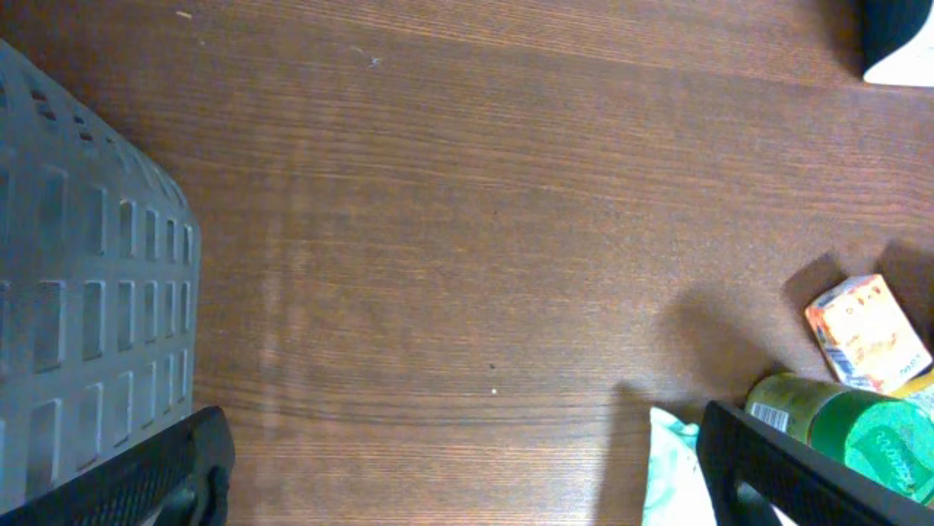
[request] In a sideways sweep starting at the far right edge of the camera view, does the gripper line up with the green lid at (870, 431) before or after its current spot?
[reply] Before
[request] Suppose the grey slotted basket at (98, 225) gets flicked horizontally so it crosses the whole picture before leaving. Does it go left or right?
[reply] Right
